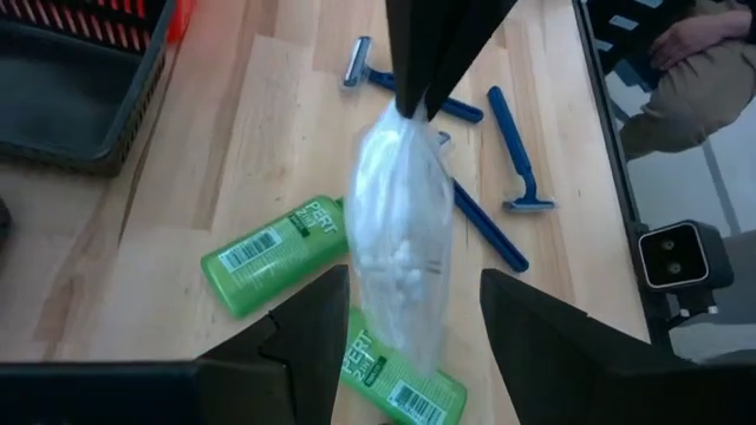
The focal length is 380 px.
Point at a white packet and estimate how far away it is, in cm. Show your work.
Location: (399, 196)
Edges: (392, 345), (403, 117)
Span in the image = sqrt((403 - 392)**2 + (345 - 117)**2) = 228 px
Physical span ~ 7.4 cm
Depth = focal length * physical span / span in the image = 380 * 7.4 / 228 = 12.3 cm
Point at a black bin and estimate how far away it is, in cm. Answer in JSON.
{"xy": [83, 46], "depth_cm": 23.3}
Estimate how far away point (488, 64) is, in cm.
34.6
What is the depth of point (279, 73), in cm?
27.3
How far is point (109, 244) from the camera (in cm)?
20.1
